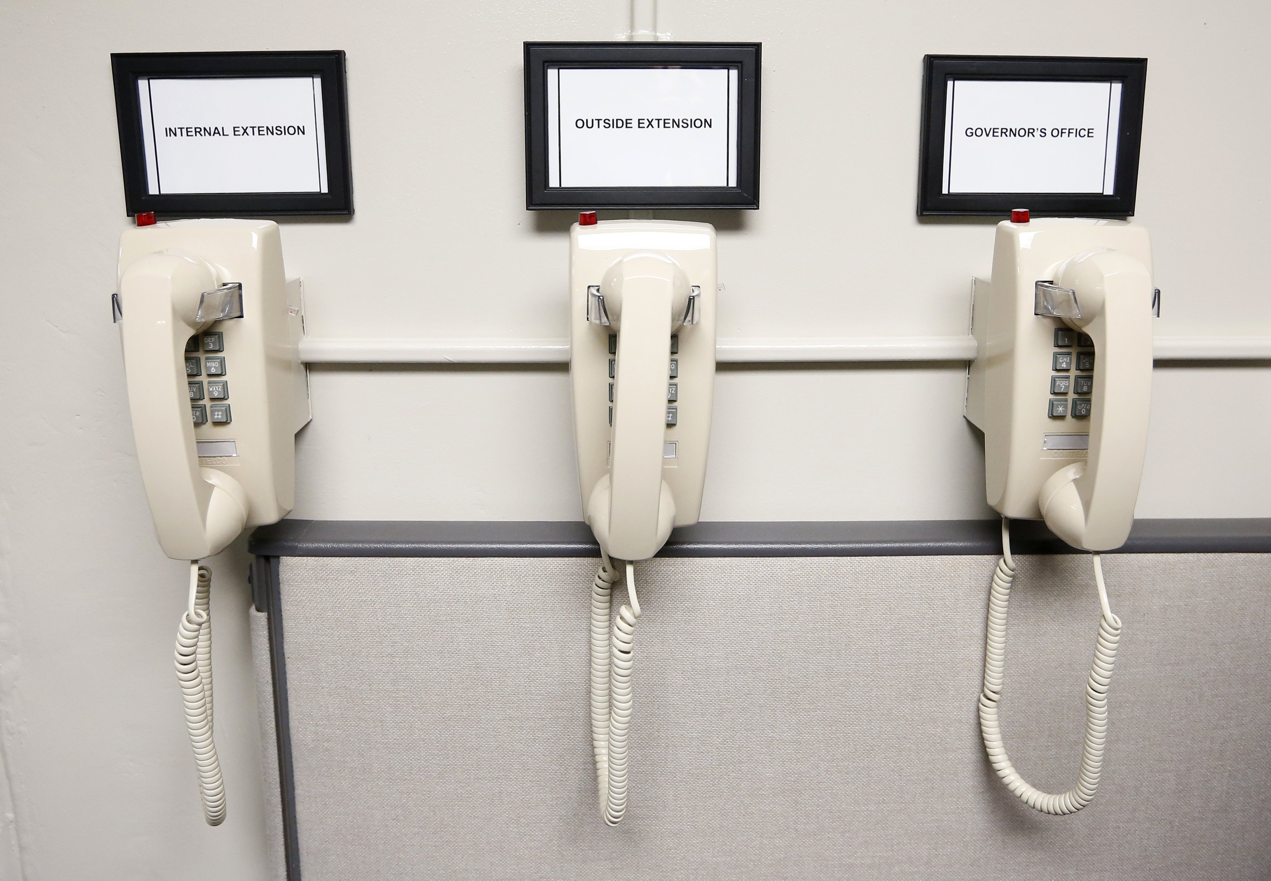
need width of the coiled telephone cord seen at <1092, 693>
Round it.
The coiled telephone cord seen at <1092, 693>: about 4 in.

In this picture, how far from the camera is the white paper sign seen at <642, 126>? Round it.
Close to 28 in.

From where this photo was taken, how far away is the coiled telephone cord seen at <1092, 693>? Round it.
About 28 in from the camera.

How far off is the black picture frame seen at <233, 67> from whoever took this picture? Round it.
It's about 27 in away.

Would the wall-mounted telephone seen at <636, 426> go between two walls 1.9 in apart?
No.

